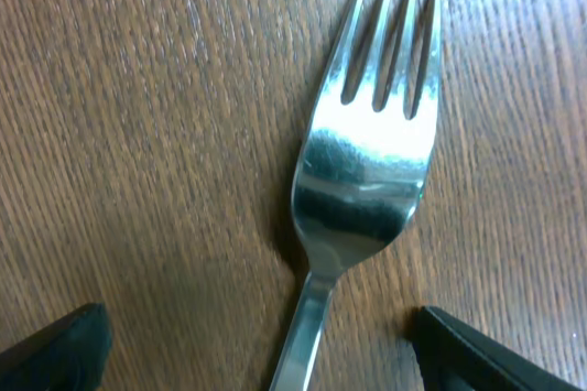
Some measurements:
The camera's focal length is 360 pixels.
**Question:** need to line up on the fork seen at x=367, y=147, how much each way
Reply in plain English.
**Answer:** Lining the jaws up with the fork seen at x=367, y=147 requires a translation of 2.3cm right and 4.8cm up.

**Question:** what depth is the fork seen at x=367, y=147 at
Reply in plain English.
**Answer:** The fork seen at x=367, y=147 lies at roughly 7.6cm from the camera.

